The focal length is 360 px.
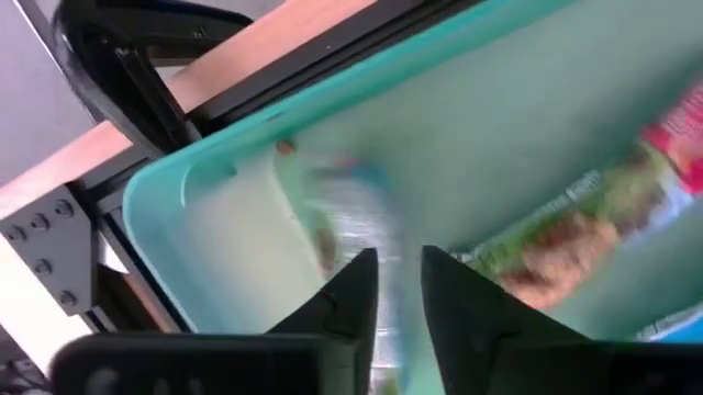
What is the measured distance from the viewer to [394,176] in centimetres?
14.8

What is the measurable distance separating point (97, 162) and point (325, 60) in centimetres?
12.2

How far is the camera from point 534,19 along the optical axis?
11.5cm

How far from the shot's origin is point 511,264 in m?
0.135

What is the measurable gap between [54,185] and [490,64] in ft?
0.695

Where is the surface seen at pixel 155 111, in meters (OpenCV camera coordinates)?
(-0.073, -0.033, 0.129)

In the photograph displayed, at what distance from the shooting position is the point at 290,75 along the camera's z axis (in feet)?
0.443

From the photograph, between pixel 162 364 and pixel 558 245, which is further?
pixel 558 245

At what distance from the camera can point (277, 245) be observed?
16.2 cm

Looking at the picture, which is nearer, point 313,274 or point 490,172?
point 490,172

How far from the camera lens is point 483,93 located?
12.8cm

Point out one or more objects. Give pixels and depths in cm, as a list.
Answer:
- blurry granola bar (354,221): 15.1 cm

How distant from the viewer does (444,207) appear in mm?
148

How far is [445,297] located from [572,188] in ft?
0.271

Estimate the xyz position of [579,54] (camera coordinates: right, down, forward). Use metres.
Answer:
(0.075, -0.049, 0.117)

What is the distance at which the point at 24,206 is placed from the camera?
0.180m

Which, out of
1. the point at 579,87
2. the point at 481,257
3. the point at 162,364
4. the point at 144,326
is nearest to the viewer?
the point at 162,364
